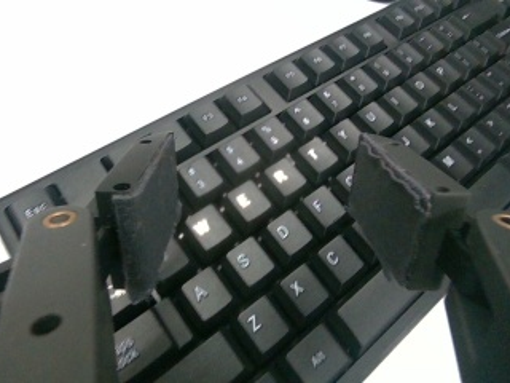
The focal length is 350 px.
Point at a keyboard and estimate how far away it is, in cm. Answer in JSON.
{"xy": [447, 75], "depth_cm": 17.8}
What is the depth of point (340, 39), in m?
0.181
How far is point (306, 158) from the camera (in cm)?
14.6
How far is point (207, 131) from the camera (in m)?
0.146
